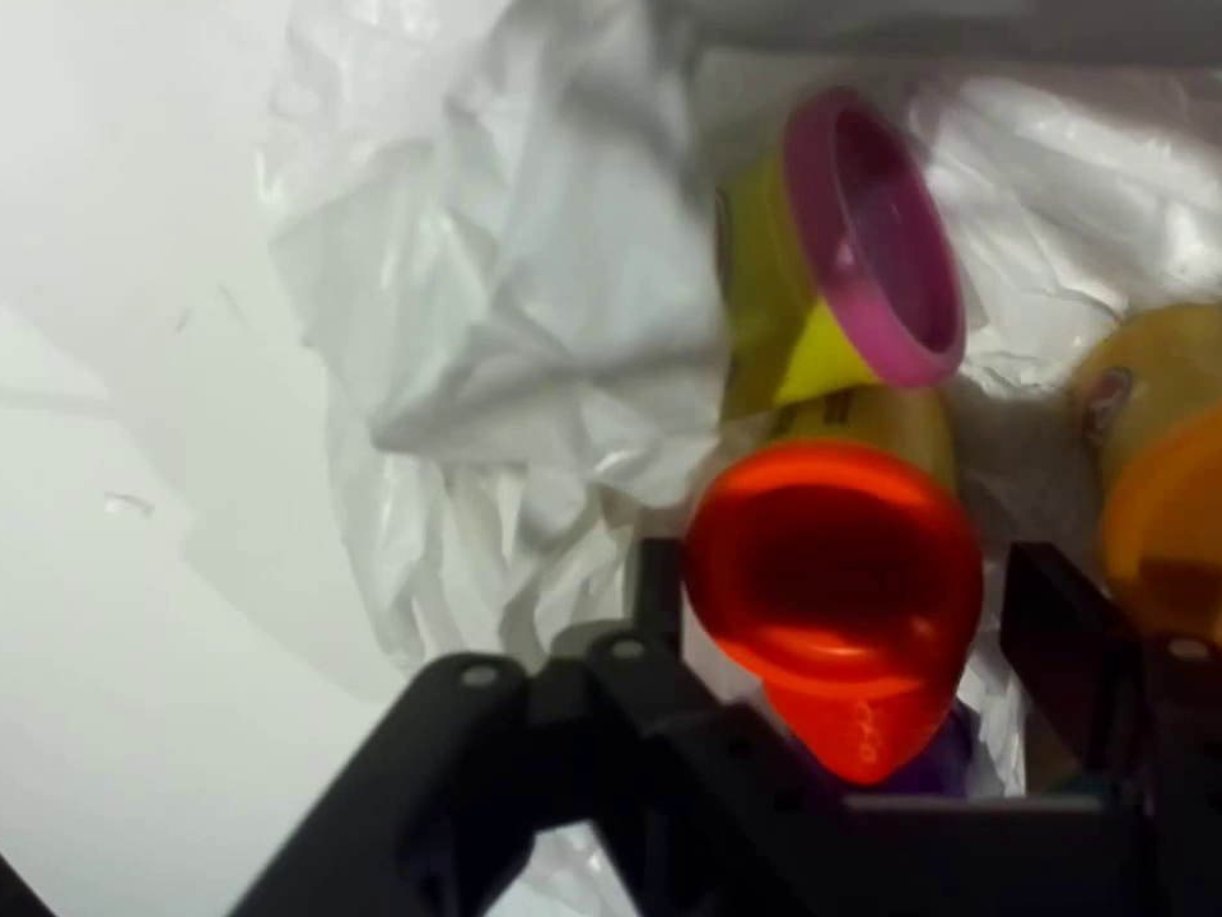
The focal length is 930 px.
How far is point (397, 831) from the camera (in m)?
0.09
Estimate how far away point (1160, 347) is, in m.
0.16
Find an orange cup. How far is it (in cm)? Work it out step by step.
Pixel: (830, 539)
Opposite edges: (704, 626), (979, 556)
Apparent span = sqrt((979 - 704)^2 + (626 - 556)^2) = 284 px
Real span: about 4.6 cm
Depth = focal length * real span / apparent span = 930 * 4.6 / 284 = 15.1 cm
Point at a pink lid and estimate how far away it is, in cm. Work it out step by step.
Pixel: (858, 192)
Opposite edges: (814, 98), (933, 383)
Apparent span = sqrt((933 - 814)^2 + (383 - 98)^2) = 309 px
Real span: about 4.8 cm
Depth = focal length * real span / apparent span = 930 * 4.8 / 309 = 14.4 cm
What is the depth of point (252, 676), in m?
0.31
